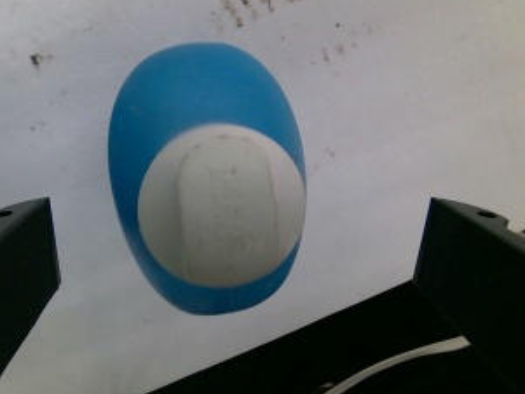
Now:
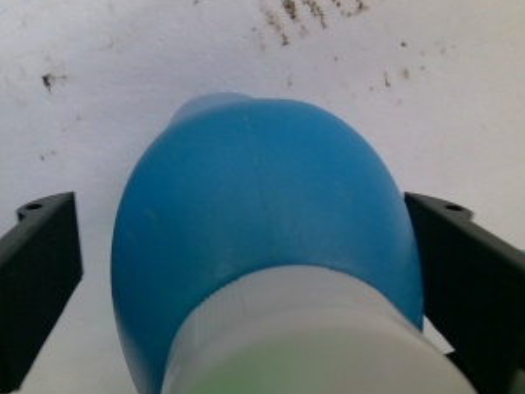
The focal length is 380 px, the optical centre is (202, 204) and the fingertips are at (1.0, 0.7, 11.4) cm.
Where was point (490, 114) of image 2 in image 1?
[411, 82]
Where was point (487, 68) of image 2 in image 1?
[406, 45]
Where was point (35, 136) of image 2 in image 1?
[26, 110]
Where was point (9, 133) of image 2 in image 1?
[2, 107]
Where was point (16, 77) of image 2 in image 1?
[7, 57]
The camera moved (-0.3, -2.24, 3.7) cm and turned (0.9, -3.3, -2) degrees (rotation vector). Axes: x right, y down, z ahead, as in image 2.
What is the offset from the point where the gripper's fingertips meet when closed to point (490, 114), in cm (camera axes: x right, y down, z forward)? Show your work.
In image 1: (411, 82)
Lens distortion: small
With the camera's turn undone = (411, 82) rotated by (-0.9, 3.3, 2) degrees = (444, 92)
Disparity in x = 444 - 490 = -46 px
Pixels from centre = 444 - 202 = 242 px
Depth = (focal length * move right - pixels from centre * move ahead) / disparity = (380 * (-0.3) - 242 * 3.7) / (-46) = (-114 - 895.4) / (-46) = -1009.4 / (-46) = 21.9 cm
Right of the camera ≈ 16.8 cm
Down from the camera ≈ -5.3 cm
Offset = (right, down, depth) - fingertips = (16.8, -5.3, 21.9) - (1.0, 0.7, 11.4) = (15.8, -6.0, 10.5) cm
Between the fingers? no
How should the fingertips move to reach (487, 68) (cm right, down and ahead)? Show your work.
In image 1: (406, 45)
Lens distortion: small
With the camera's turn undone = (406, 45) rotated by (-0.9, 3.3, 2) degrees = (439, 54)
Disparity in x = 439 - 487 = -48 px
Pixels from centre = 439 - 202 = 237 px
Depth = (focal length * move right - pixels from centre * move ahead) / disparity = (380 * (-0.3) - 237 * 3.7) / (-48) = (-114 - 876.9) / (-48) = -990.9 / (-48) = 20.6 cm
Right of the camera ≈ 15.6 cm
Down from the camera ≈ -7.4 cm
Offset = (right, down, depth) - fingertips = (15.6, -7.4, 20.6) - (1.0, 0.7, 11.4) = (14.6, -8.1, 9.2) cm
Between the fingers? no
